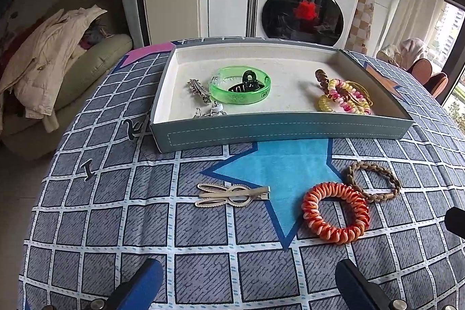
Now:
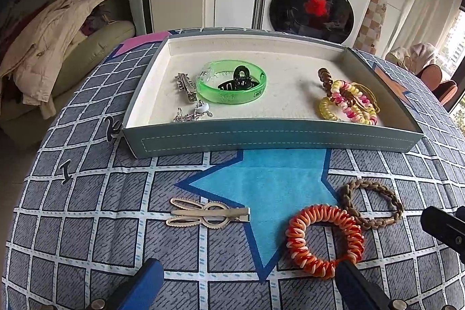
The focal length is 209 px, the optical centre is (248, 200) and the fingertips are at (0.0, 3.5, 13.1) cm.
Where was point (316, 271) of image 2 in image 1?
[331, 237]
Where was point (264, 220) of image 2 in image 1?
[282, 198]
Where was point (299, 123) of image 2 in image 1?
[304, 116]
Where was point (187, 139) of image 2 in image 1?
[210, 133]
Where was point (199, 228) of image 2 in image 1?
[225, 207]
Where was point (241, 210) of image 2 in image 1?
[262, 189]
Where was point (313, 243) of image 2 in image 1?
[325, 215]
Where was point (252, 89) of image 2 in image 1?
[259, 90]
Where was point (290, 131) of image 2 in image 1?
[297, 123]
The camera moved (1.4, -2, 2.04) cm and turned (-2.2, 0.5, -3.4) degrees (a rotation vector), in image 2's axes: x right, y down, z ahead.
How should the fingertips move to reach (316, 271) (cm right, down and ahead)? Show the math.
Same point in image 1: (331, 237)
Lens distortion: too large to triangulate
Estimated depth ~ 11.8 cm
Right of the camera ~ 4.2 cm
Down from the camera ~ 4.4 cm
Offset = (right, down, depth) - fingertips = (4.2, 4.4, 11.8) - (0.0, 3.5, 13.1) = (4.2, 0.9, -1.3) cm
Would closing now pinch that exact spot? maybe
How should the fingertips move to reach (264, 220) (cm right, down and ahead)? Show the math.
Same point in image 1: (282, 198)
Lens distortion: small
With the camera's turn undone = (282, 198) rotated by (2.2, -0.5, 3.4) degrees = (280, 192)
Parallax in y = 192 - 220 = -28 px
Pixels from centre = 192 - 200 = -8 px
Depth = (focal length * move down - pixels from centre * move ahead) / parallax = (209 * (-2) - (-8) * 2.04) / (-28) = (-418 - (-16.32)) / (-28) = -401.68 / (-28) = 14.3 cm
Right of the camera = (x - centre x) * depth / focal length = (264 - 248) * 14.3 / 209 = 1.1 cm
Down from the camera = (y - centre y) * depth / focal length = (220 - 200) * 14.3 / 209 = 1.4 cm
Offset = (right, down, depth) - fingertips = (1.1, 1.4, 14.3) - (0.0, 3.5, 13.1) = (1.1, -2.1, 1.2) cm
Would closing now pinch that exact spot? no
